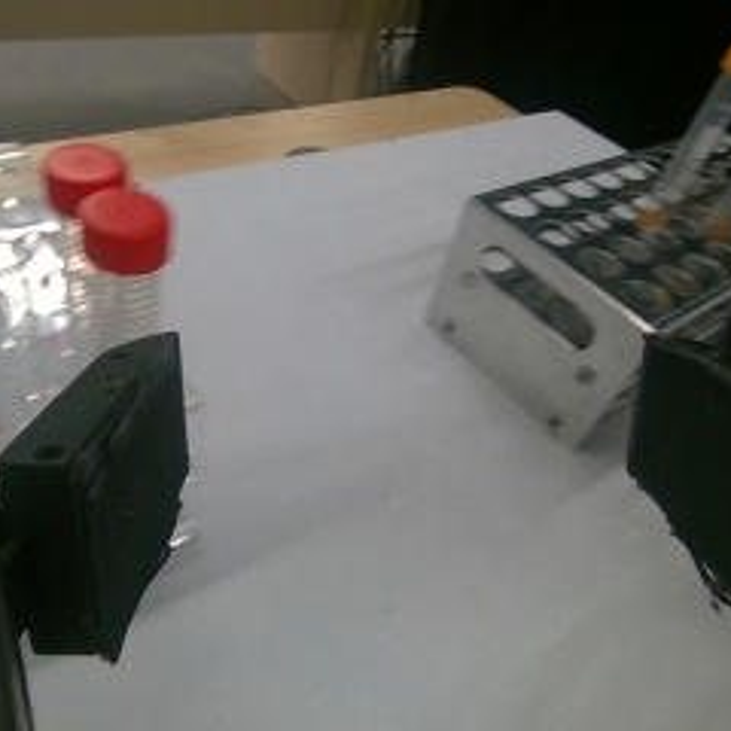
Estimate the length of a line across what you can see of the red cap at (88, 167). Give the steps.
True size ≈ 2.0 cm
Opposite edges: (47, 192), (115, 151)
Size in the image = √((115 - 47)² + (192 - 151)²) = 79 px
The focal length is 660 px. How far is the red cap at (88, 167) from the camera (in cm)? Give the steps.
Distance = focal length × true size / size in the image = 660 × 2.0 / 79 = 16.7 cm
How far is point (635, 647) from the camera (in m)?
0.234
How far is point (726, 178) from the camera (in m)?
0.367
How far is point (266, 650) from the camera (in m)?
0.211
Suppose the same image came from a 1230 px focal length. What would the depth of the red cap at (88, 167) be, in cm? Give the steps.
Distance = focal length × true size / size in the image = 1230 × 2.0 / 79 = 31.1 cm
